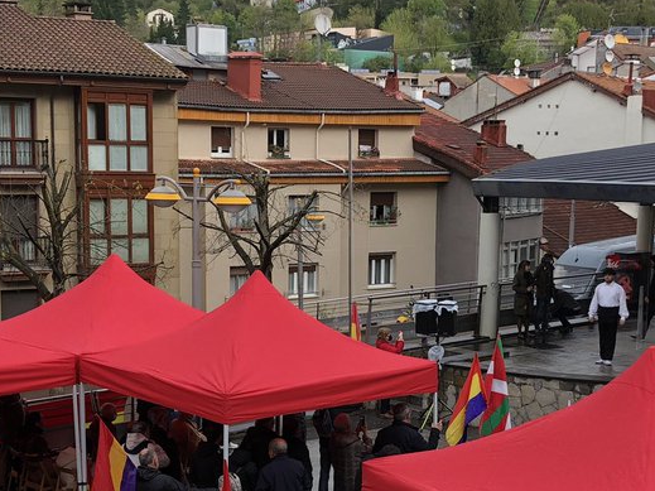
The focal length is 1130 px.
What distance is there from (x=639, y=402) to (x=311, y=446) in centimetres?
954

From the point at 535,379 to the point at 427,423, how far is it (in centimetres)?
281

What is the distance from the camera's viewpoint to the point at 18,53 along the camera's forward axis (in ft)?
118

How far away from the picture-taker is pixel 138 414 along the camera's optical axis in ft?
47.3

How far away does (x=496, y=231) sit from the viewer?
2109 cm

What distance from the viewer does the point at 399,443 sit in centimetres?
1130

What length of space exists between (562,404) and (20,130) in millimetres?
23546

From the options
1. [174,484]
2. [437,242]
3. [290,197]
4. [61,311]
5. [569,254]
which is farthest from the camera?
[437,242]

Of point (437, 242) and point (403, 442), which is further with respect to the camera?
point (437, 242)

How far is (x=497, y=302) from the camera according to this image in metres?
20.8

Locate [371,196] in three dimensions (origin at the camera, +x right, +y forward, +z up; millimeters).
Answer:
(1649, 42221, 1793)

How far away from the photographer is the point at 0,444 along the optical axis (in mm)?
14317

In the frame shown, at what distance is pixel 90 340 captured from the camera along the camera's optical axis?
44.6ft

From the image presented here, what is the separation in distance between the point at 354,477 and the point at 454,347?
9591 millimetres

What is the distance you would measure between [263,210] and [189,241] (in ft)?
40.9

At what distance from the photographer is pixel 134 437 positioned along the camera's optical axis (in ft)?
36.7

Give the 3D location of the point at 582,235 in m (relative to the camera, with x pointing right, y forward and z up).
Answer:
(10.73, 47.54, 0.40)

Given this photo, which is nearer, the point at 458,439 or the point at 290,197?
the point at 458,439

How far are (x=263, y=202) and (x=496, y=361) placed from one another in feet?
63.2

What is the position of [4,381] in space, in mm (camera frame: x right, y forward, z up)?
(-3508, 12227, -1484)

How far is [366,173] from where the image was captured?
41768 millimetres

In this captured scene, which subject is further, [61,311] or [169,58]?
[169,58]

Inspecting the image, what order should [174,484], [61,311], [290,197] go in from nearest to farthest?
[174,484]
[61,311]
[290,197]
